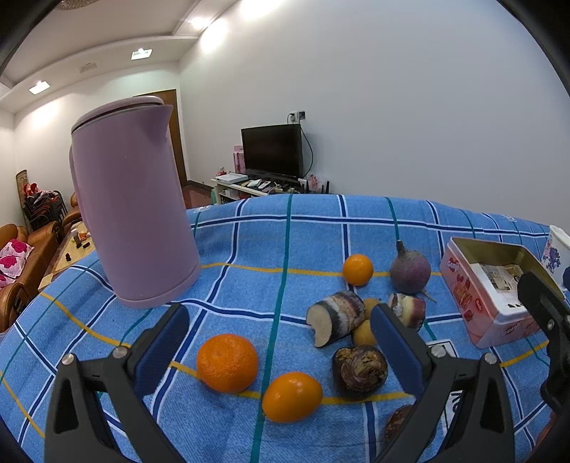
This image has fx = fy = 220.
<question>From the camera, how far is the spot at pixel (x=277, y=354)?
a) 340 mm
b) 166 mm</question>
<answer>b)</answer>
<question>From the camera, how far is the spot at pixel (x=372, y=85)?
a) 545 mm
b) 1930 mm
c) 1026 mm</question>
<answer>c)</answer>
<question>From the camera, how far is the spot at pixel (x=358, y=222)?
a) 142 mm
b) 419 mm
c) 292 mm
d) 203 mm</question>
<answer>c)</answer>
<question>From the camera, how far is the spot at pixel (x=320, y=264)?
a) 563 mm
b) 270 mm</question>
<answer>b)</answer>
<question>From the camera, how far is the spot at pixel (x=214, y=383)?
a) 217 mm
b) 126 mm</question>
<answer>b)</answer>
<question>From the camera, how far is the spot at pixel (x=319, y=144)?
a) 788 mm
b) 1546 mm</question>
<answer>b)</answer>
